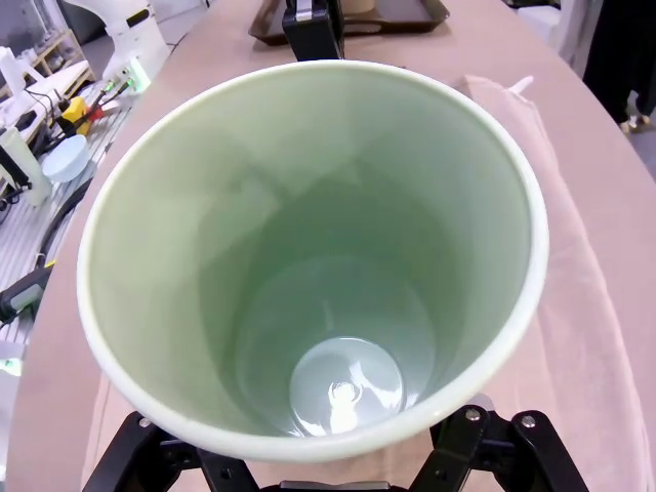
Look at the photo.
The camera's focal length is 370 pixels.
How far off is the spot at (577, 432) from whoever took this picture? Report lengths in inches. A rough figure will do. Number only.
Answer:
6
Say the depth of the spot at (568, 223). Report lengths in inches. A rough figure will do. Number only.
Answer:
9
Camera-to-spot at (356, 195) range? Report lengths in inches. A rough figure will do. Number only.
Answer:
5
